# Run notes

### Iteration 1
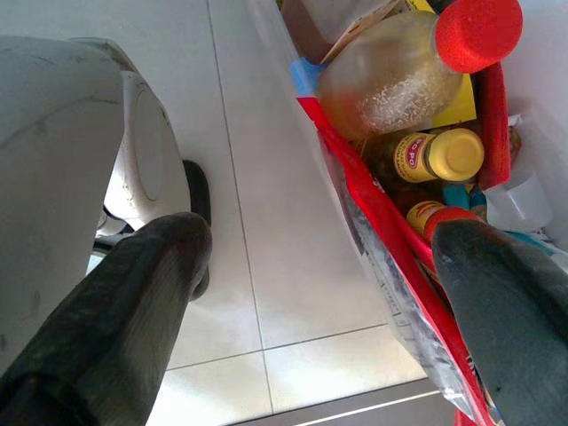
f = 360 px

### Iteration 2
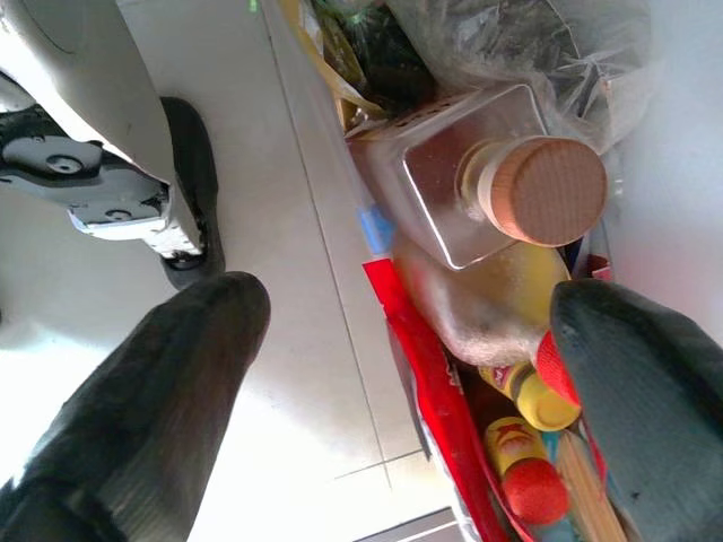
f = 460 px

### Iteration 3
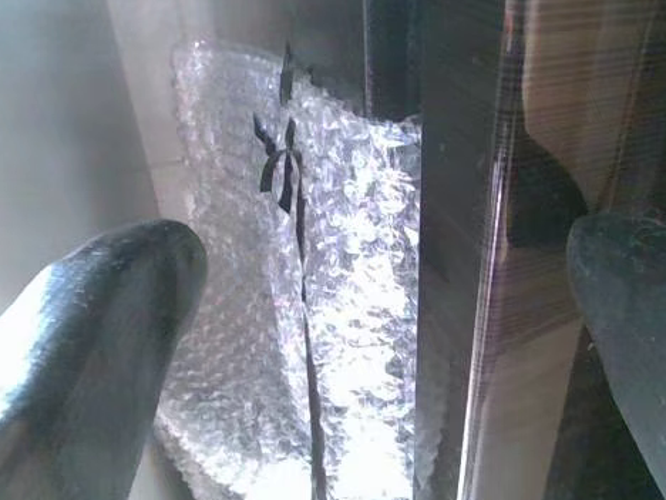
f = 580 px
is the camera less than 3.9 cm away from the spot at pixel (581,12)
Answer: no
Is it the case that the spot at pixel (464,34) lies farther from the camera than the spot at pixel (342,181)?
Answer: no
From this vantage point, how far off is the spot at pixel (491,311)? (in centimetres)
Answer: 9.8 cm
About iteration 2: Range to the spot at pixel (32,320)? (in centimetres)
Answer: 54.5 cm
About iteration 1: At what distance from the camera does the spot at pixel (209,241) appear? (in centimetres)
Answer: 10.1 cm
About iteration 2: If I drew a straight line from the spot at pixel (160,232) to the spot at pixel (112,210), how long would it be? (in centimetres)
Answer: 9.0 cm
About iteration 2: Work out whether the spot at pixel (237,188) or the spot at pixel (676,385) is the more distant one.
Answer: the spot at pixel (237,188)
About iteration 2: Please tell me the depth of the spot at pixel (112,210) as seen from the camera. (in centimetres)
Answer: 25.7 cm
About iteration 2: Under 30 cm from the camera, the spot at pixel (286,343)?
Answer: no
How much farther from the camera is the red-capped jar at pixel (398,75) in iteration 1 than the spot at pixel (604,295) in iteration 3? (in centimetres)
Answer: 13.0 cm
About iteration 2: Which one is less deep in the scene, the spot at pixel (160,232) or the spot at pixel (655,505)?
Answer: the spot at pixel (655,505)
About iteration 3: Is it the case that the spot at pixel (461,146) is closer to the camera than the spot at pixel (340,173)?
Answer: yes
